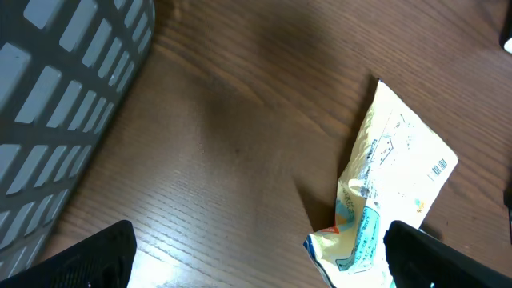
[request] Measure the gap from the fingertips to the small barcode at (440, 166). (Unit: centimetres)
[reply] I'd put it at 25.1 cm.
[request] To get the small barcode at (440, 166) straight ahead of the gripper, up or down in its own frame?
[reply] For pointing at the small barcode at (440, 166), the required vertical shift in gripper coordinates is down.
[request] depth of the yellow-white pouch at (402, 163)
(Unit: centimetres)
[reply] That's 24.8 cm.
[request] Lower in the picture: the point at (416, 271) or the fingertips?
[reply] In the picture, the point at (416, 271) appears lower than the fingertips.
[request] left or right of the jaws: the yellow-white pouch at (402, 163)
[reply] Should be right.
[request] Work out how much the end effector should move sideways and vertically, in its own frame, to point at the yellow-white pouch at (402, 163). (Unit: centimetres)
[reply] Shift 13.9 cm to the right and 5.4 cm down.
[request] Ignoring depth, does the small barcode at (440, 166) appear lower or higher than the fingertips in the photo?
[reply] In the photo, the small barcode at (440, 166) appears higher than the fingertips.
